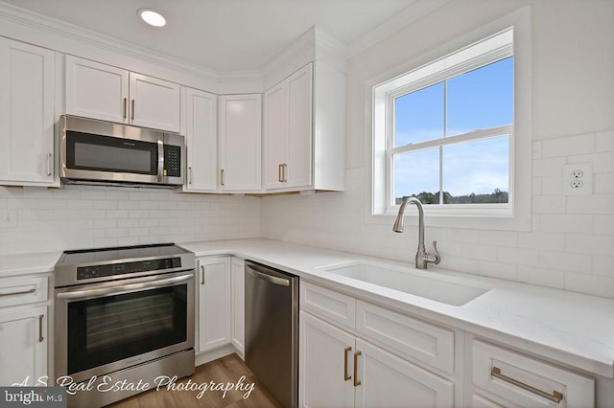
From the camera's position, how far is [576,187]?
1.20 m

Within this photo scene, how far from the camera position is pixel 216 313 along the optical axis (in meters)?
2.25

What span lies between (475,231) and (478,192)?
0.26m

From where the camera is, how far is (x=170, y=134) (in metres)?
2.32

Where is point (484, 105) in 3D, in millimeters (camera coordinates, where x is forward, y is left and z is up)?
(1632, -1008, 557)

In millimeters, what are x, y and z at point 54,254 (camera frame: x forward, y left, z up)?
(2059, 1806, -360)

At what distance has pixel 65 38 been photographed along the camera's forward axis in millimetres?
1947

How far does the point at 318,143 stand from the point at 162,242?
5.54ft

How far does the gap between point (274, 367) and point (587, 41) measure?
7.36ft

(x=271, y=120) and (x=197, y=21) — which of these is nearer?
(x=197, y=21)

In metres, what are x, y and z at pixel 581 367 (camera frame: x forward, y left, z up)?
(0.72, -0.68, -0.41)

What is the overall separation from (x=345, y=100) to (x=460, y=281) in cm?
153

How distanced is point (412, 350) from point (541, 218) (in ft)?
2.75

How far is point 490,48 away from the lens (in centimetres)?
156

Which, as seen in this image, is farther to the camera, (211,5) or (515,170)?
(211,5)

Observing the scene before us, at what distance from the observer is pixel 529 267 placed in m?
1.33

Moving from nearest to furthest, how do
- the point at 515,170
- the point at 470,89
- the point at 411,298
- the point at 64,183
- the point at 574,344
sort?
the point at 574,344 < the point at 411,298 < the point at 515,170 < the point at 470,89 < the point at 64,183

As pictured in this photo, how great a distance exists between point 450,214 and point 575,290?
2.14 ft

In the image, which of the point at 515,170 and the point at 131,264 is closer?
the point at 515,170

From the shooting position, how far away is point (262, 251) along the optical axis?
224 centimetres

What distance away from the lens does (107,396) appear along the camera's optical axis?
5.83ft

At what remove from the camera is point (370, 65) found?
2.06 m

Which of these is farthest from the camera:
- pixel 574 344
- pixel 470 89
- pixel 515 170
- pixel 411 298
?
pixel 470 89
